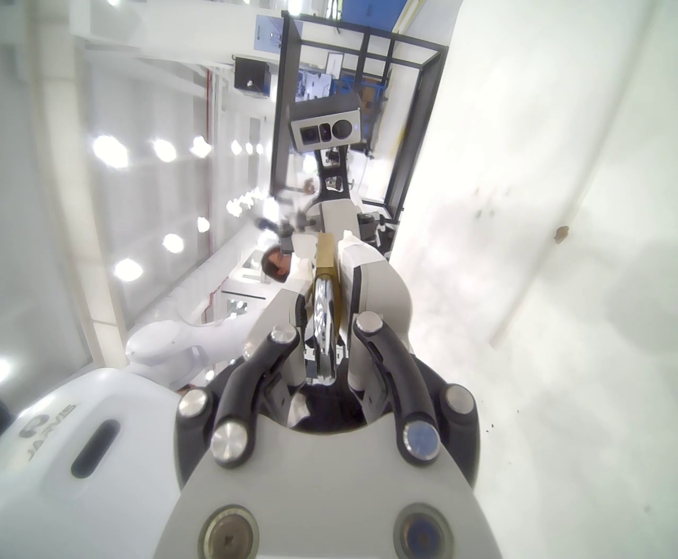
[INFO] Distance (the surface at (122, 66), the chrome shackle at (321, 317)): 456 cm.
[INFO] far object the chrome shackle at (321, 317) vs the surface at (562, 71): The surface at (562, 71).
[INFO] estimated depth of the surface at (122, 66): 285 cm.
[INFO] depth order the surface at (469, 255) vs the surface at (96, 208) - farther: The surface at (96, 208).
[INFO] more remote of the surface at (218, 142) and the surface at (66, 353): The surface at (218, 142).
